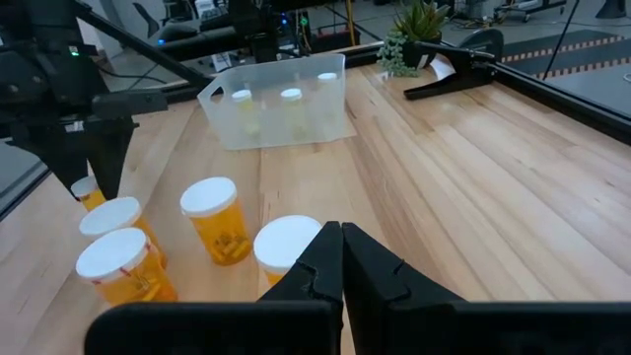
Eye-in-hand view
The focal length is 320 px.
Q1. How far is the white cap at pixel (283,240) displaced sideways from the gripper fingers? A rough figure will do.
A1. 1 inch left

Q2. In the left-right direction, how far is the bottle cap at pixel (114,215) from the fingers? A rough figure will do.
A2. 7 inches left

